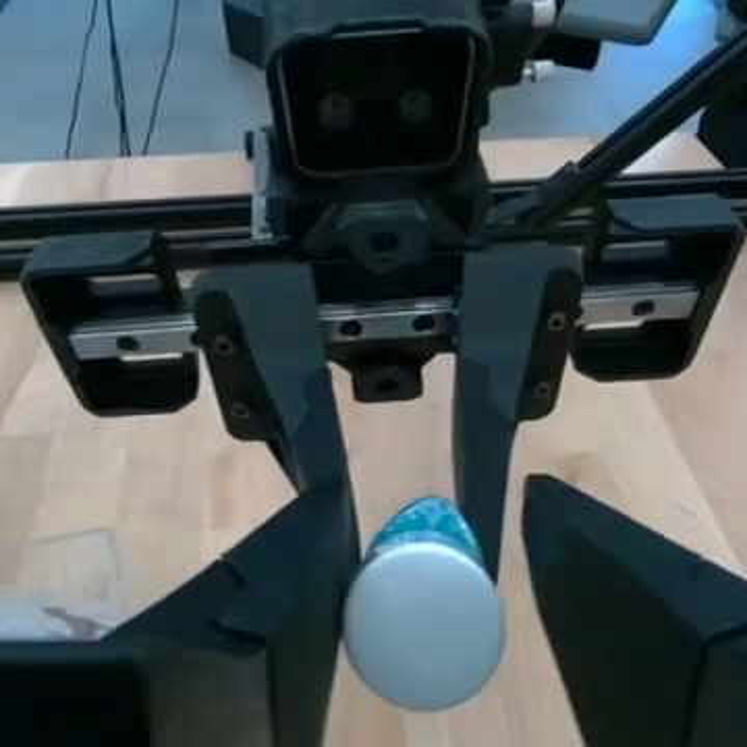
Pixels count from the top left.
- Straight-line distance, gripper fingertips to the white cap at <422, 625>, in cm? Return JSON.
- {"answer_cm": 2.4}
